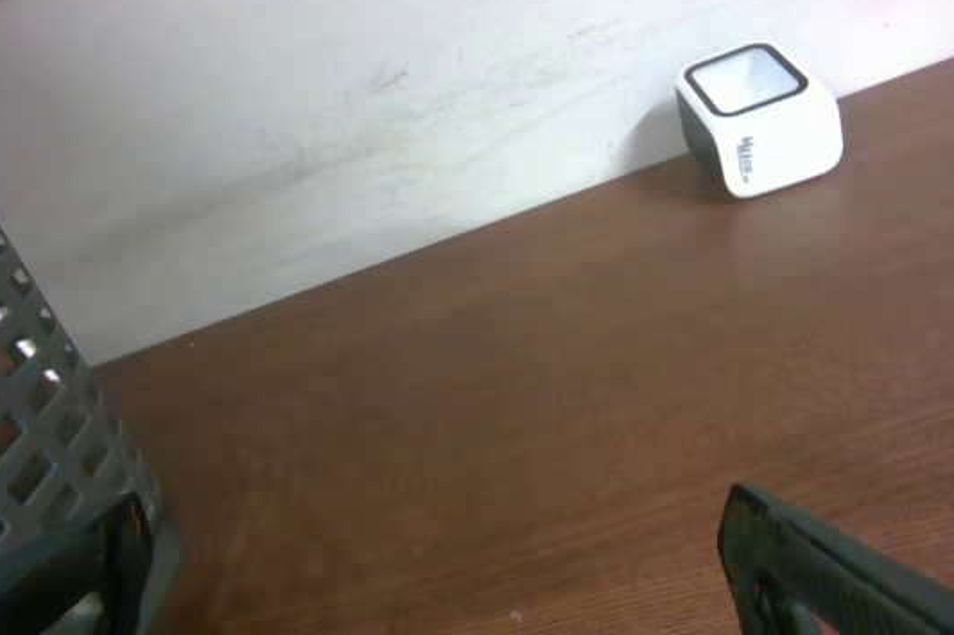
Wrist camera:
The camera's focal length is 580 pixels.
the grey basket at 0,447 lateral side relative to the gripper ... left
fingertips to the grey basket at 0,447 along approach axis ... 11.6 cm
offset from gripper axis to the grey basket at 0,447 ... 17.8 cm to the left and 8.0 cm down
